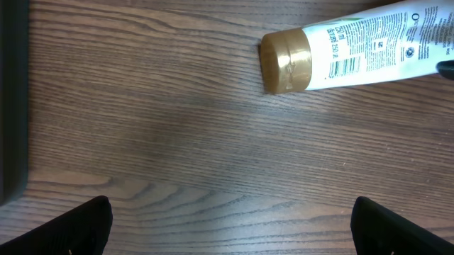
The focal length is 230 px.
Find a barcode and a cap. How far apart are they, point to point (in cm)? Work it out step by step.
Barcode: at (344, 67), depth ≈ 17.1 cm
Cap: at (286, 59), depth ≈ 16.3 cm
Gap in the image plane ≈ 4.6 cm
Depth gap = 17.1 - 16.3 = 0.8 cm
Distance = √(gap in the image plane² + depth gap²) = √(4.6² + 0.8²) = 4.7 cm
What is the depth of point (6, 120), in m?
0.20
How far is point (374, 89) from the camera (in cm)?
21.1
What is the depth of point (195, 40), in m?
0.21
